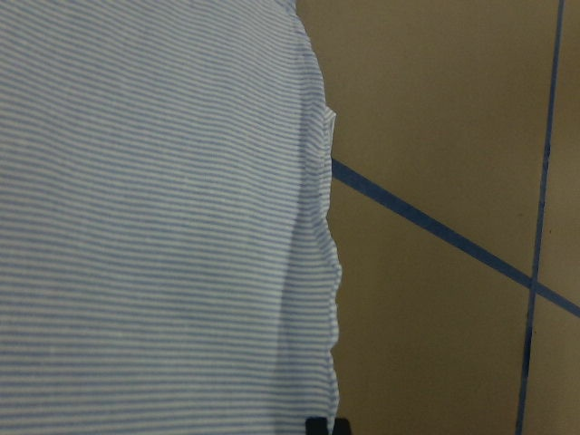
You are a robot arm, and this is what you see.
The estimated depth of the surface at 536,204 from the camera is 36.6 cm.
Checking the surface at 527,28 against the surface at 148,379, the farther from the camera turns out to be the surface at 527,28.
As far as I can tell, the surface at 471,43 is 32.0 cm from the camera.
Measured in 3D, the distance from the surface at 191,159 to the surface at 201,93 is 2.8 cm.
